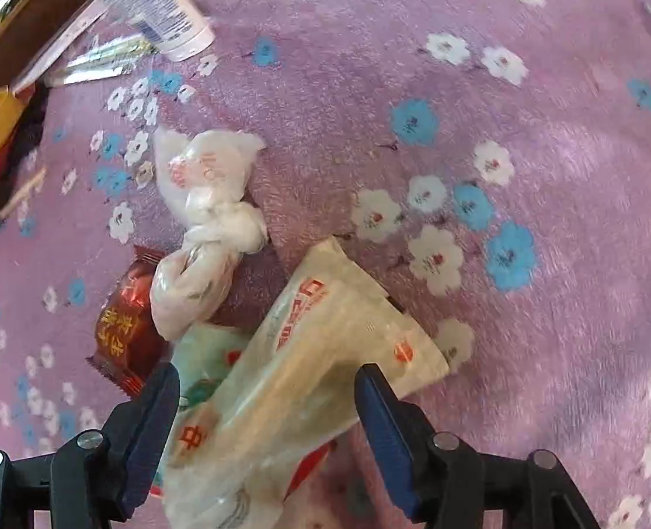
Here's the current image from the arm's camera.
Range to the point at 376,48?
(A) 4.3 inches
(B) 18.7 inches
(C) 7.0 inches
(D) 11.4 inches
(C) 7.0 inches
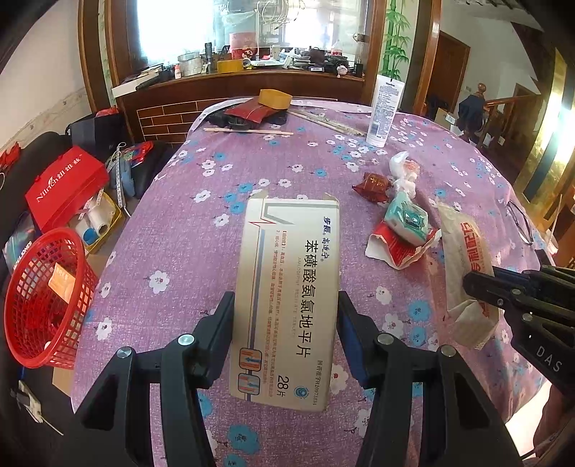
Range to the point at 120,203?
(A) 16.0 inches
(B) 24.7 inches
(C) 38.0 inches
(B) 24.7 inches
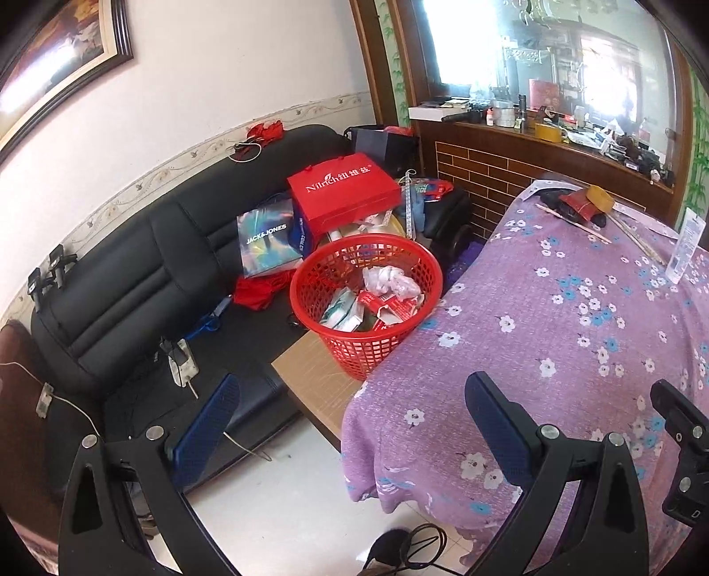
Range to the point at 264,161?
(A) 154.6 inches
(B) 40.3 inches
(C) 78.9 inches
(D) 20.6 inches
(B) 40.3 inches
